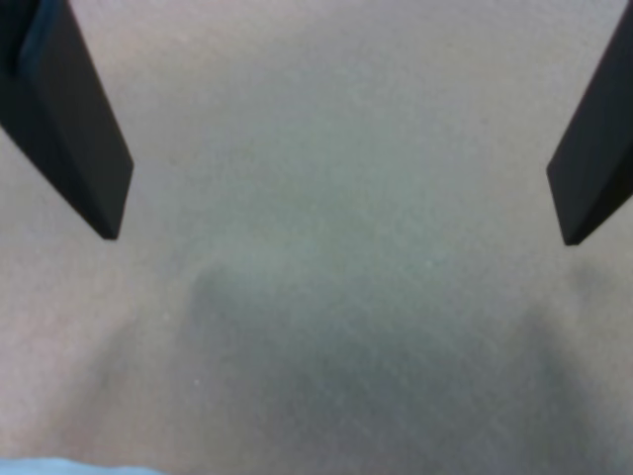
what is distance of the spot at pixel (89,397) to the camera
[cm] Approximately 12.0 cm.
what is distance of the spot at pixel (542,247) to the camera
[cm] Approximately 14.3 cm.
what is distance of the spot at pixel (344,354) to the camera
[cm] Approximately 12.5 cm.
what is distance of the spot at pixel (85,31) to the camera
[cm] Approximately 20.5 cm.
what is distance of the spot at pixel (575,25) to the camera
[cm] Approximately 20.6 cm.
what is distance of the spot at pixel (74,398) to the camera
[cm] Approximately 11.9 cm.
